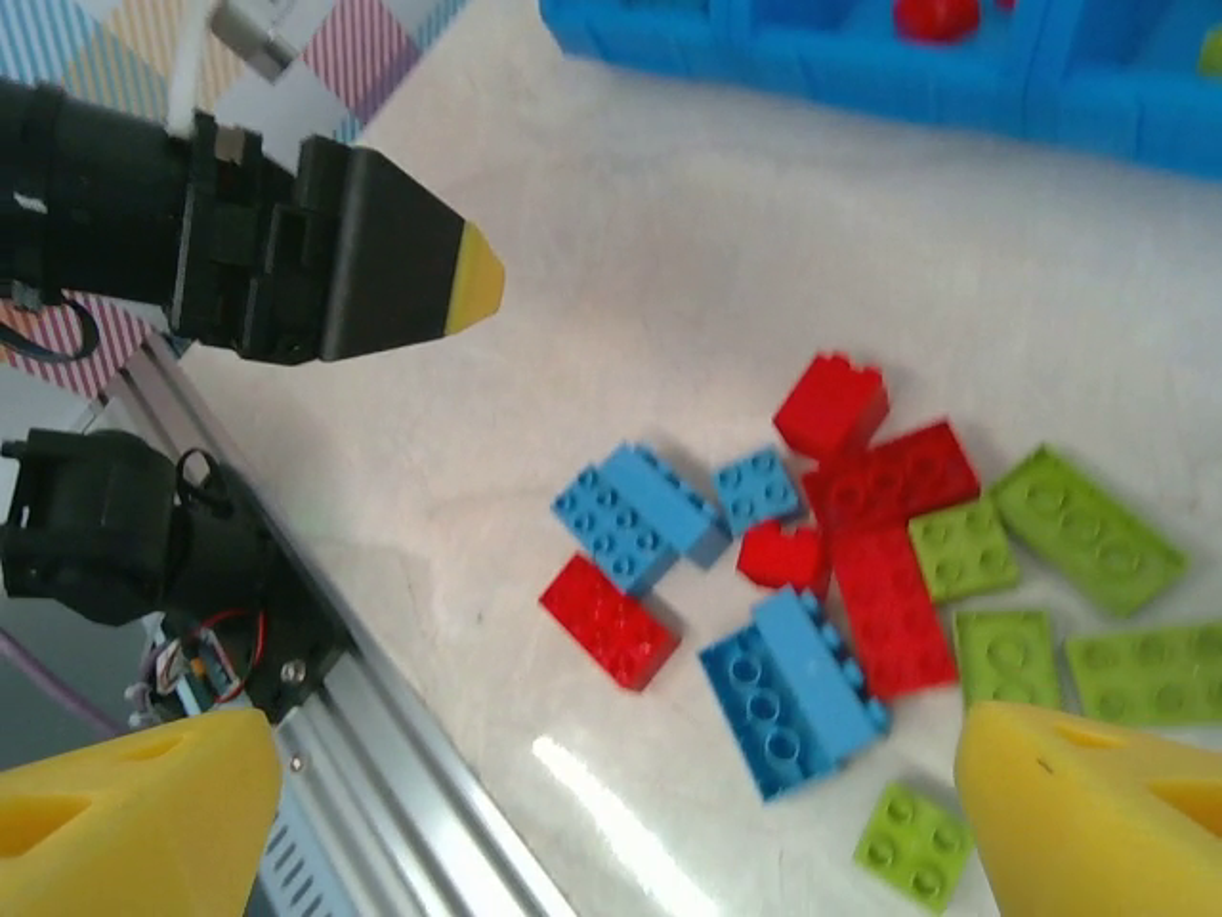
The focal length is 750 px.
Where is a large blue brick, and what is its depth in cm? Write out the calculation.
Position in the image: (631, 553)
Edges: (567, 488), (658, 579)
Apparent size = √((658 − 567)² + (579 − 488)²) = 129 px
Real size ≈ 6.5 cm
Distance from the camera = focal length × real size / apparent size = 750 × 6.5 / 129 = 37.8 cm
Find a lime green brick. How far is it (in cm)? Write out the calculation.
Position in the image: (1051, 505)
Edges: (1058, 567), (1114, 499)
Apparent size = √((1114 − 1058)² + (567 − 499)²) = 88 px
Real size ≈ 3.3 cm
Distance from the camera = focal length × real size / apparent size = 750 × 3.3 / 88 = 28.1 cm
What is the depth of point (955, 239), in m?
0.353
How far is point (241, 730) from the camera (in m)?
0.086
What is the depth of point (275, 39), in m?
0.226
